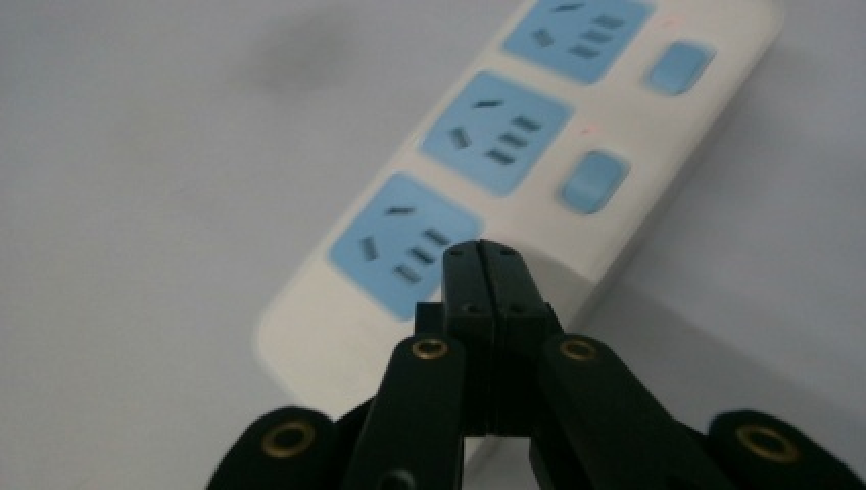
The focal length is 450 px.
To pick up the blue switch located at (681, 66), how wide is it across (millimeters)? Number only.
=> 11
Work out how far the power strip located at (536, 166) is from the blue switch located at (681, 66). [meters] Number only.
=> 0.05
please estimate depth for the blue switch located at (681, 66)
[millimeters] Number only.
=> 121
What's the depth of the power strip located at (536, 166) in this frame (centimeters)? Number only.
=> 12
